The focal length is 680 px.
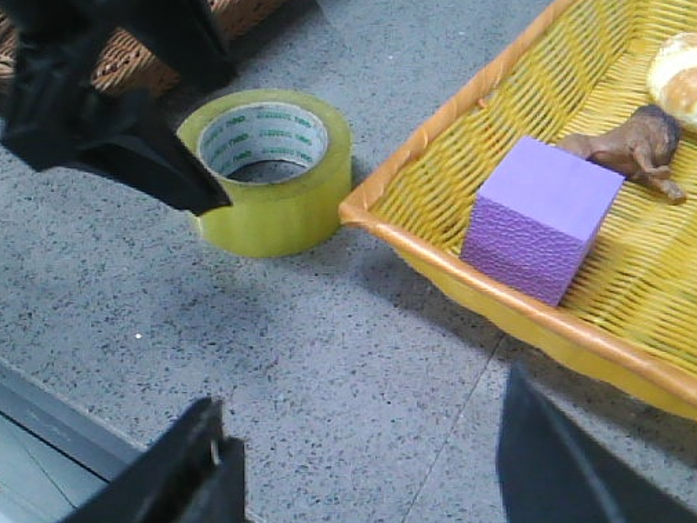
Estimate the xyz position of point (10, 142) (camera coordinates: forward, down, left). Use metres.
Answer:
(0.260, -0.045, 0.128)

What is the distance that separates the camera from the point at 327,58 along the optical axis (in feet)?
1.855

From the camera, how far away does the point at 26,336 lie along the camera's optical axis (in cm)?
38.5

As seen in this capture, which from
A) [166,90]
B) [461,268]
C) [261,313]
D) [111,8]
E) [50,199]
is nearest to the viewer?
[111,8]

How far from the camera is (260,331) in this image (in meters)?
0.386

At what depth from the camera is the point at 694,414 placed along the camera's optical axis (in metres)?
0.294

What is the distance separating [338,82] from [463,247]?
227mm

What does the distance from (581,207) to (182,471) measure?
29.5cm

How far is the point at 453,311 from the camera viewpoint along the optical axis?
0.392 meters

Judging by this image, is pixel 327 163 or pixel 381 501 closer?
pixel 381 501

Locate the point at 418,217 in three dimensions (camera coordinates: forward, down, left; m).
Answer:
(0.387, -0.025, -0.040)

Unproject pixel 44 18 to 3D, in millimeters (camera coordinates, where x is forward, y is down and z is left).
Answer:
(258, -91, 114)

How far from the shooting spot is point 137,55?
1.493ft

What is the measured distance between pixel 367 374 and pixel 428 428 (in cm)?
4.4

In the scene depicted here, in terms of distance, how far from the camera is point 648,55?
536 millimetres

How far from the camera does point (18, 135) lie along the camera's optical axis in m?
0.258

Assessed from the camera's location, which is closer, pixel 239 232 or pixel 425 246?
pixel 425 246

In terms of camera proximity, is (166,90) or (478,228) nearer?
(478,228)

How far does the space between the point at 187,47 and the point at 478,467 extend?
0.799ft

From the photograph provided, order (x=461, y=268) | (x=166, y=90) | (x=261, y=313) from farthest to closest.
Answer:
(x=166, y=90), (x=261, y=313), (x=461, y=268)

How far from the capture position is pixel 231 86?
1.776ft

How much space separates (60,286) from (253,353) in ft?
0.424

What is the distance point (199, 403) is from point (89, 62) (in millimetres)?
201
